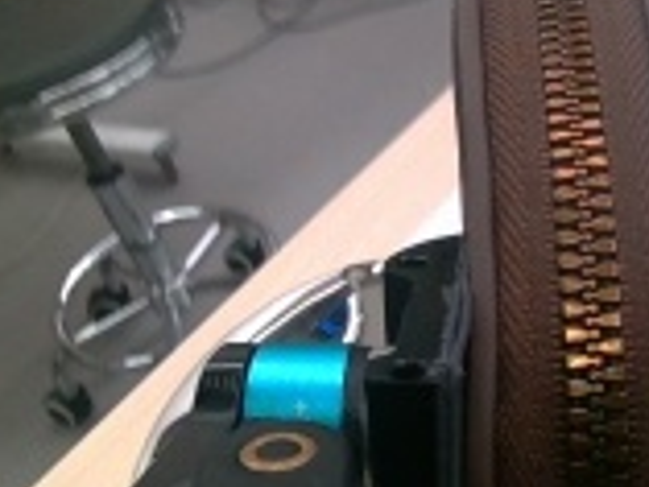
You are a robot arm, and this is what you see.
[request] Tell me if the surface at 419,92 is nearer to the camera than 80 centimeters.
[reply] no
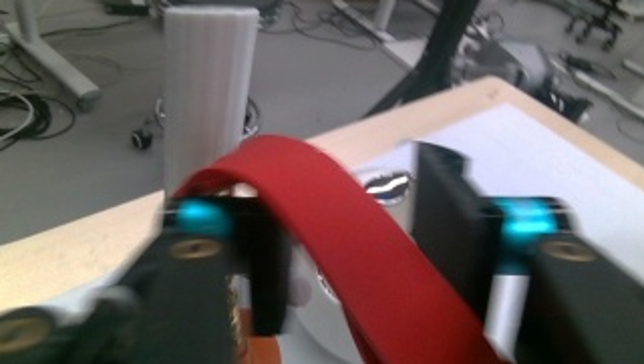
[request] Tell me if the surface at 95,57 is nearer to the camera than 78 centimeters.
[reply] no
